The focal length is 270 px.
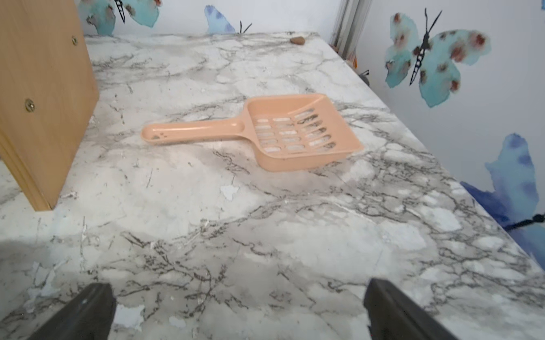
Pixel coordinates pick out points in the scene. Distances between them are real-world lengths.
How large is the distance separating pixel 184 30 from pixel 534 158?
465 millimetres

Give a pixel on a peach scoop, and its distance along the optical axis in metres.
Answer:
(281, 133), 0.282 metres

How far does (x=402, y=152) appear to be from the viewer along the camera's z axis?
1.001 ft

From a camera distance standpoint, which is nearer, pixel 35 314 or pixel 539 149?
pixel 35 314

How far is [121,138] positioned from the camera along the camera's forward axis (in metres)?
0.244

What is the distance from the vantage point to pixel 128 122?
26.1 cm

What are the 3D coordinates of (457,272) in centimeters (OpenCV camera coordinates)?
(12.8, 6.6, 22.5)

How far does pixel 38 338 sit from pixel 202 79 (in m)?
0.312

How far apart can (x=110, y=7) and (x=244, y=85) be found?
26.1cm

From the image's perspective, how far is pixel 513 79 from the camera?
0.299m

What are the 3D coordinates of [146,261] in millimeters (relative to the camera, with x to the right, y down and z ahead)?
(-85, 57, 178)

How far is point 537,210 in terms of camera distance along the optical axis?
29.5 cm

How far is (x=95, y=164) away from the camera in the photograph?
0.218 meters

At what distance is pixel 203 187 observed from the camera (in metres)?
0.226

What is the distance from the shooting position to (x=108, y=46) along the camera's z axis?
0.356 m

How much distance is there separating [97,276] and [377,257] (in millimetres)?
193

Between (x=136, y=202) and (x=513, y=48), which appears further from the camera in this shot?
(x=513, y=48)

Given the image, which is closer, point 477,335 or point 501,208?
point 477,335
